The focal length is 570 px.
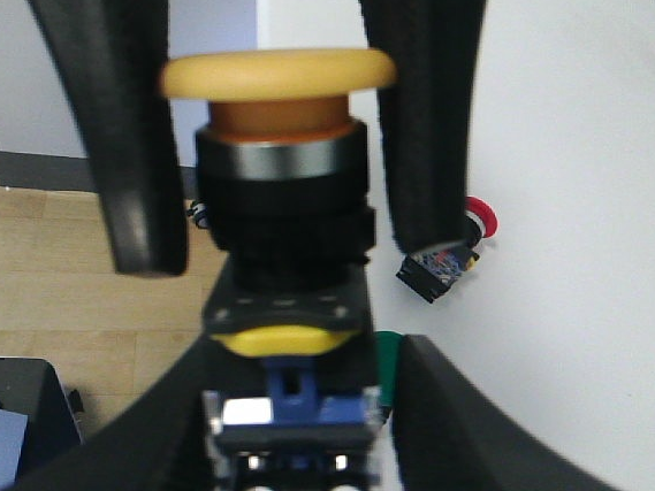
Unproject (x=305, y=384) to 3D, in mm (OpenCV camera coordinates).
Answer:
(-3, 22, 88)

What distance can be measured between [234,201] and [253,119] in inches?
0.46

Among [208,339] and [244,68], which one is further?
[208,339]

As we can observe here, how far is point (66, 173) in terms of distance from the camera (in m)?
1.20

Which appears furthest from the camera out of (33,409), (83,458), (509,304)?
(33,409)

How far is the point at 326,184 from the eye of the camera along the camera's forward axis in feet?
0.25

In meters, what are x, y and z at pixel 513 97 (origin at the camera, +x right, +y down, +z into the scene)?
(0.173, -0.138, 0.533)

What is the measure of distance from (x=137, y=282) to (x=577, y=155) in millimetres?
912

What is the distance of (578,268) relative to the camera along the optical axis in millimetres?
455

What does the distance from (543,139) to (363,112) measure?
16.7 cm

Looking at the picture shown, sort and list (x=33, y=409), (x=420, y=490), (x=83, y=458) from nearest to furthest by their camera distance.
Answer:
(x=83, y=458), (x=420, y=490), (x=33, y=409)

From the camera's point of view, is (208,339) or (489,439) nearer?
(489,439)

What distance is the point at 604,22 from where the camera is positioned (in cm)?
62.2

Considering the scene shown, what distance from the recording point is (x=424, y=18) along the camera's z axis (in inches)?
2.94

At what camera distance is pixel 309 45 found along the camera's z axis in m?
0.50

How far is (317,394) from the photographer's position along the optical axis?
0.295 feet

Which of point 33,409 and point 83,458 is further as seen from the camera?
point 33,409

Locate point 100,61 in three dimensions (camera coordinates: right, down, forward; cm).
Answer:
(-2.8, -2.3, 7.0)

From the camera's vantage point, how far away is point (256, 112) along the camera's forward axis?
7.4 cm

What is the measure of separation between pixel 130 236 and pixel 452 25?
1.99 inches

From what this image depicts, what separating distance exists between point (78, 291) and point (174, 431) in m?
1.16

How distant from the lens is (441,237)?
81mm
